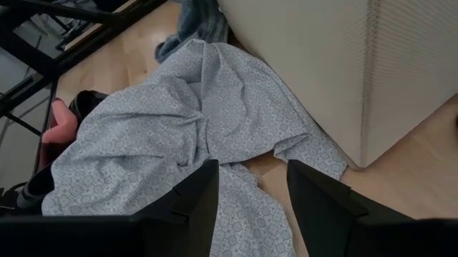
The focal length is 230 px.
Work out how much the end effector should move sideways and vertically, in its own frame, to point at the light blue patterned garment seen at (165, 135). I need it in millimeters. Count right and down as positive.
-74, 30
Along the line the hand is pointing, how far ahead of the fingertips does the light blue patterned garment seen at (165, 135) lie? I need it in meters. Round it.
0.11
